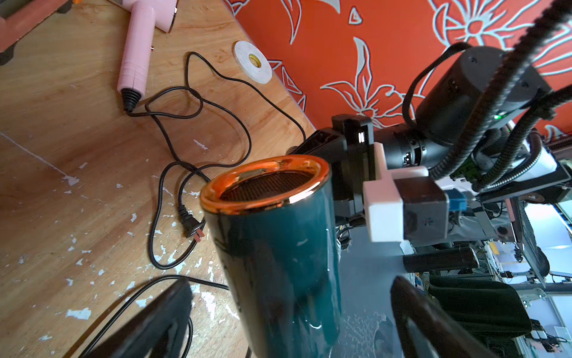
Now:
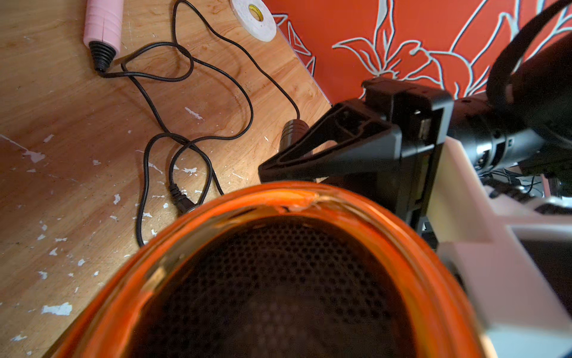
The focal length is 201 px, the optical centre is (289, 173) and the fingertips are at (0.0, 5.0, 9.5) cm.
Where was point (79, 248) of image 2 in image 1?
[100, 259]
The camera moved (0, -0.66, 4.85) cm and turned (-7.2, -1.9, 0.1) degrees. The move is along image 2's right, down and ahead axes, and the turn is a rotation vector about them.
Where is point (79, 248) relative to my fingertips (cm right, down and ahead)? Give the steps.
Same point in image 1: (100, 259)
Lens distortion: small
Corrected for the turn = (100, 259) rotated by (7.2, 1.9, -0.1) degrees = (120, 229)
Parallax in x = 120 - 79 = 41 px
Pixels from centre = 120 - 289 = -169 px
Depth = (focal length * move right - pixels from centre * move ahead) / parallax = (201 * 0 - (-169) * 4.85) / 41 = (0 - (-819.65)) / 41 = 819.65 / 41 = 20.0 cm
Right of the camera: about -21.0 cm
Down from the camera: about 7.1 cm
Offset = (right, down, depth) - fingertips = (-21.0, 7.1, 20.0) - (0.0, 5.0, 9.5) = (-21.0, 2.1, 10.5) cm
Would the fingertips close on that exact spot? no
